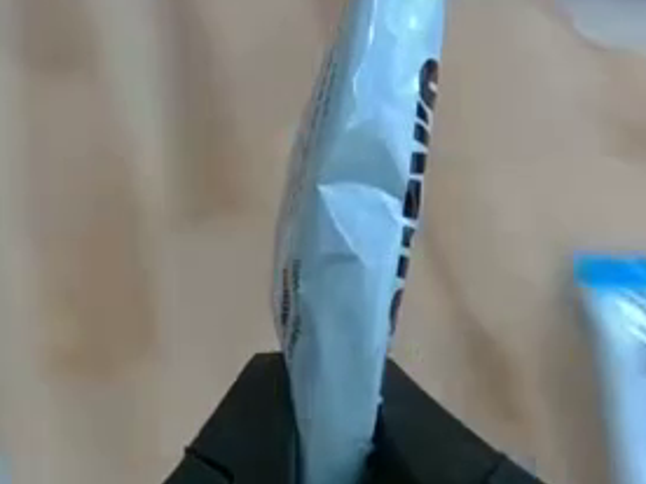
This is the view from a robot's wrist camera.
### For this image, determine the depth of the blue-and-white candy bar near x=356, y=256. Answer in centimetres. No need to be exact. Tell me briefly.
Around 8 centimetres.

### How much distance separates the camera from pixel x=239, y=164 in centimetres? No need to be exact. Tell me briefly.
30 centimetres.

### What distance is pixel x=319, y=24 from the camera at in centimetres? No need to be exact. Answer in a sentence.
Its depth is about 33 centimetres.

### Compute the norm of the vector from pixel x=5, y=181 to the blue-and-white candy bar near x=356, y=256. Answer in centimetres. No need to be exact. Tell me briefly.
About 25 centimetres, straight-line.

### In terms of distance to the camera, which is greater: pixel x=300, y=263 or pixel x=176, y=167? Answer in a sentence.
The more distant is pixel x=176, y=167.

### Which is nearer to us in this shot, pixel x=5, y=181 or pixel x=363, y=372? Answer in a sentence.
Pixel x=363, y=372 is the nearer one.

